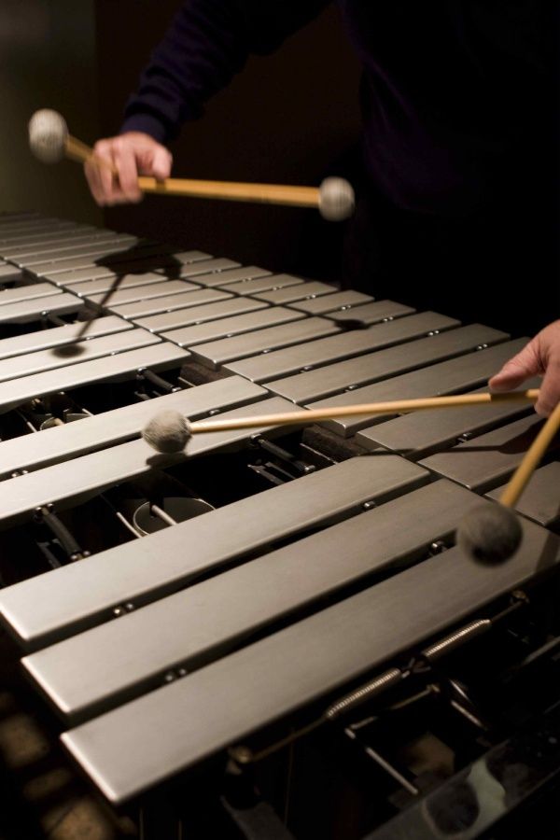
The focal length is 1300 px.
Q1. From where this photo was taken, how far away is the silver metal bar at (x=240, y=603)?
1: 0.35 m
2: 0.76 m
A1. 2

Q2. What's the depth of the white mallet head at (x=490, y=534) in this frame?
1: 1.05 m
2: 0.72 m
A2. 2

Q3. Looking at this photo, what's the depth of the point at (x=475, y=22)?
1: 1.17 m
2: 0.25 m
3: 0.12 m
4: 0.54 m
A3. 1

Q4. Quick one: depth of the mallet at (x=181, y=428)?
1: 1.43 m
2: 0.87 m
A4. 2

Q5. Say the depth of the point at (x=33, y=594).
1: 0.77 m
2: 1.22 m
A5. 1

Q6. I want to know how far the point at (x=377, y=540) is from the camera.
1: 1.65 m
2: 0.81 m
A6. 2

